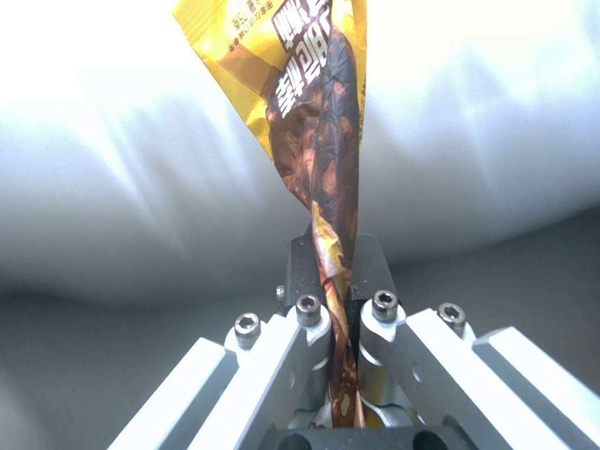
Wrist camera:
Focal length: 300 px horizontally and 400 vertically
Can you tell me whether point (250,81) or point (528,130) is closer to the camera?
point (250,81)
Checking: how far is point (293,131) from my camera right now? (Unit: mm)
118
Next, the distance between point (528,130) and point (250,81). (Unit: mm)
261
